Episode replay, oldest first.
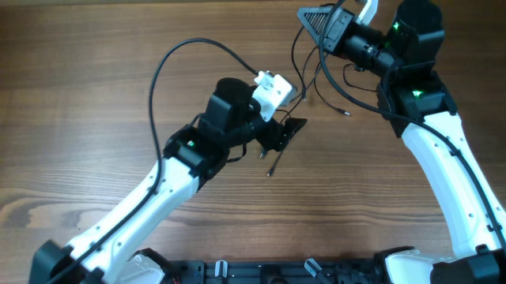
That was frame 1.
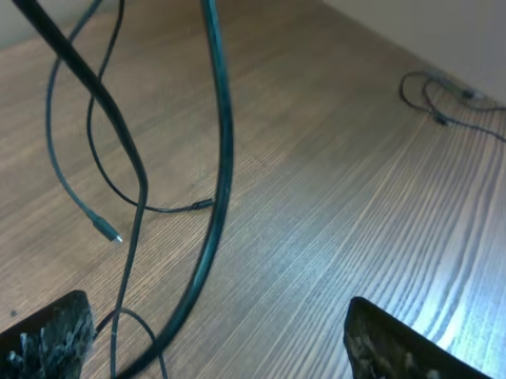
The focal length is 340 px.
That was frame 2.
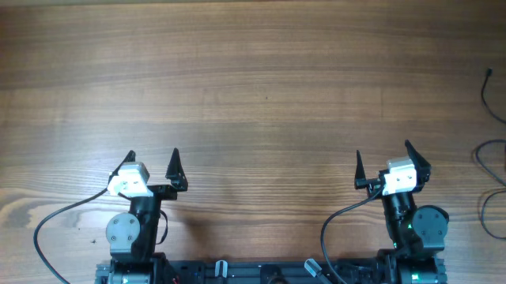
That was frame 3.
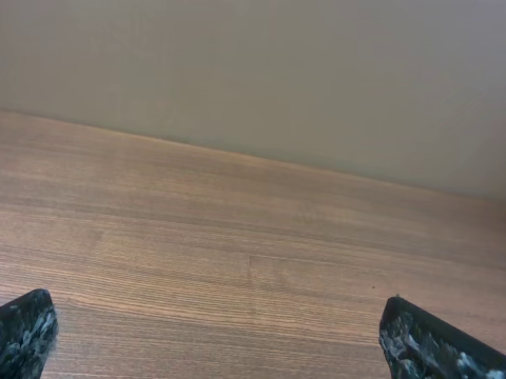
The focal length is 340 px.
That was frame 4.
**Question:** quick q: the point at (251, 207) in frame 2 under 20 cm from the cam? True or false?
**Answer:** False

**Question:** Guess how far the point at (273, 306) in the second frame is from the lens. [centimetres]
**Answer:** The depth of the point at (273, 306) in the second frame is 34 cm.

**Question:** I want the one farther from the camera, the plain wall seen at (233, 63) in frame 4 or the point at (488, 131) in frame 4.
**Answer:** Ranking the plain wall seen at (233, 63) in frame 4 and the point at (488, 131) in frame 4 by depth, the farther comes out as the point at (488, 131) in frame 4.

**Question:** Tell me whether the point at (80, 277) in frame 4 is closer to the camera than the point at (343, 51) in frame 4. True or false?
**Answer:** True

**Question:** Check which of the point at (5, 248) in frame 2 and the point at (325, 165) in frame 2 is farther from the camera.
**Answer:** Out of the point at (5, 248) in frame 2 and the point at (325, 165) in frame 2, the one further from the camera is the point at (325, 165) in frame 2.

